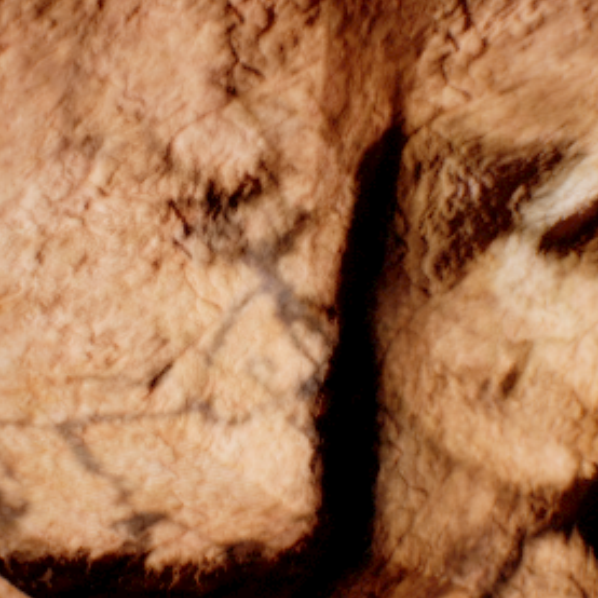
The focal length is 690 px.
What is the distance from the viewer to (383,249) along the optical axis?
2.87 metres

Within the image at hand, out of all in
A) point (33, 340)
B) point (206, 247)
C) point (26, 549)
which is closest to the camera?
point (33, 340)

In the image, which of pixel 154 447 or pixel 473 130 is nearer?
pixel 154 447

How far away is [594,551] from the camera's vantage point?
11.2 ft

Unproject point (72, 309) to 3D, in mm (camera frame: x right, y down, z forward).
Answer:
(-776, 36, 2258)

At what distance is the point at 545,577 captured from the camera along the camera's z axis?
10.7ft

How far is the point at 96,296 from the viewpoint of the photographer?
228cm

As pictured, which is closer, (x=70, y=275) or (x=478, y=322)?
(x=70, y=275)

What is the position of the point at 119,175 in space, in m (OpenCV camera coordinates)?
(-0.62, -0.42, 2.28)

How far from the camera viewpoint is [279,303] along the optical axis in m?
2.55

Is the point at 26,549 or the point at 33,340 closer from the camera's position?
the point at 33,340

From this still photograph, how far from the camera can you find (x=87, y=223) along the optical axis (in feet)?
7.40

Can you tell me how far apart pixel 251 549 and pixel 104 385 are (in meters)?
0.90

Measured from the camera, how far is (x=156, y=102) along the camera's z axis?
2.31 m

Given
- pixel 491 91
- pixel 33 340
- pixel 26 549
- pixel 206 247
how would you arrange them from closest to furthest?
1. pixel 33 340
2. pixel 206 247
3. pixel 26 549
4. pixel 491 91

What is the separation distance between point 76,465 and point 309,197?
4.30 ft

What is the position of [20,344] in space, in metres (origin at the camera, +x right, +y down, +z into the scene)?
(-0.95, 0.15, 2.25)

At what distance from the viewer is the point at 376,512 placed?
2805mm

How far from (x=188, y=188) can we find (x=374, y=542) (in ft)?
5.08

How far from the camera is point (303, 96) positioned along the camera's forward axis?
252 cm

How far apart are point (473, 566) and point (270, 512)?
3.44 feet

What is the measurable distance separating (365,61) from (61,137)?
122 centimetres

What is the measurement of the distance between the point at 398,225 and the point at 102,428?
144cm
